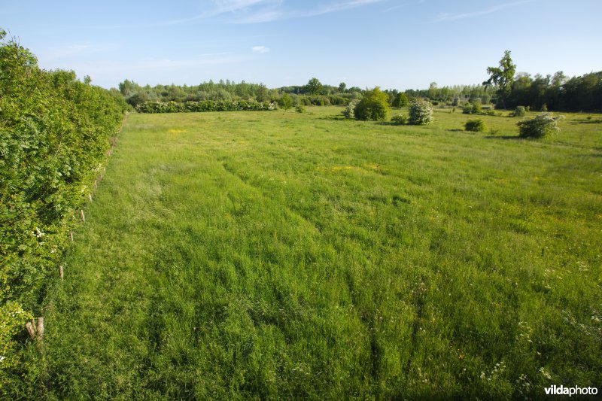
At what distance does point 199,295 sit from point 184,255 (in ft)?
6.19

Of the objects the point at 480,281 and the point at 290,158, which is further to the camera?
the point at 290,158

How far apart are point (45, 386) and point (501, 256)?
33.2ft

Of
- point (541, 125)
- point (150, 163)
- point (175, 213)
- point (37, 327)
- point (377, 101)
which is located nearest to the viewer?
point (37, 327)

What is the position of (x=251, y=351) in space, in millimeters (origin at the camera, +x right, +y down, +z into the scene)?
(-880, 2700, 4516)

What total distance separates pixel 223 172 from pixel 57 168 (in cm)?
897

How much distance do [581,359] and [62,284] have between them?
1056cm

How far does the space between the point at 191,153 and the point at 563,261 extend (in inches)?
846

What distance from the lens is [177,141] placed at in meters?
26.5

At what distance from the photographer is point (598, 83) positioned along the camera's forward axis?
55.3m

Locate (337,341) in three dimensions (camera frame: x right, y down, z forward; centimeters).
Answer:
(66, 255, 458)

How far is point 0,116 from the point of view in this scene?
18.4 ft

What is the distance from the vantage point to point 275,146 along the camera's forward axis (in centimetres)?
2273

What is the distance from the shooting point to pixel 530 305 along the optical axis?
5.25m

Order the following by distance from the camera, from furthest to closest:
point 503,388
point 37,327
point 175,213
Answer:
1. point 175,213
2. point 37,327
3. point 503,388

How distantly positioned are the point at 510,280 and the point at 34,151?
36.4 ft

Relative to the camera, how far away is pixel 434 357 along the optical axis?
4.29 meters

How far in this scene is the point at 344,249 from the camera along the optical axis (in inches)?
292

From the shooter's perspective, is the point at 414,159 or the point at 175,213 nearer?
the point at 175,213

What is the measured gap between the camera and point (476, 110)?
58.6 meters

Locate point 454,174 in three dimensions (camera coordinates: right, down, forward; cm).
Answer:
(879, -151, 1452)

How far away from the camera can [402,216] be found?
951 centimetres

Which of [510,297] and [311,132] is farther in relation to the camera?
[311,132]
